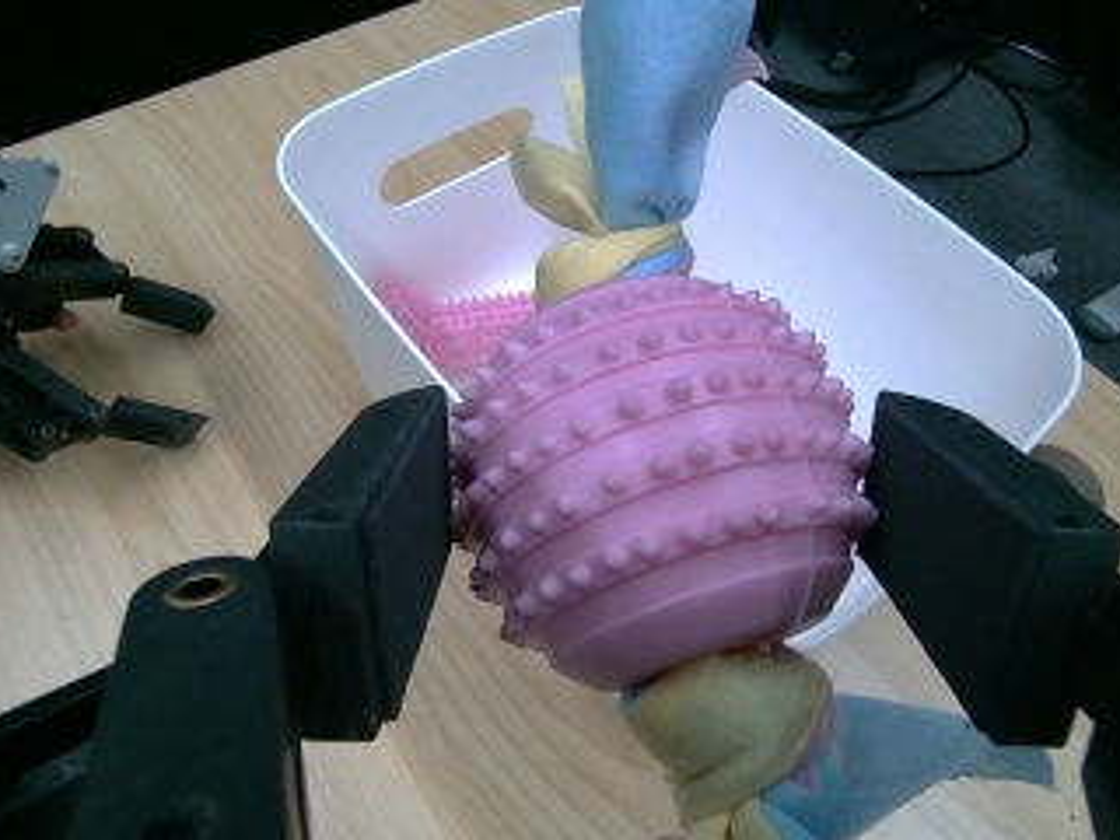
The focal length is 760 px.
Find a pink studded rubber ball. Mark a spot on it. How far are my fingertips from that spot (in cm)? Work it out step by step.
Where the fingertips would meet: at (657, 464), depth ≈ 11.2 cm
Pink studded rubber ball: at (663, 456), depth ≈ 8.2 cm
Ahead = object depth - fingertip depth = 8.2 - 11.2 = -3.0 cm
Right of the fingertips ≈ -0.2 cm
Down from the fingertips ≈ -0.3 cm
Distance = √(ahead² + right² + down²) = √((-3.0)² + (-0.2)² + (-0.3)²) = 3.0 cm
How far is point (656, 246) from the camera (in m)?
0.115
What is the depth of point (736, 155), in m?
0.342
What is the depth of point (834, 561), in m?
0.088
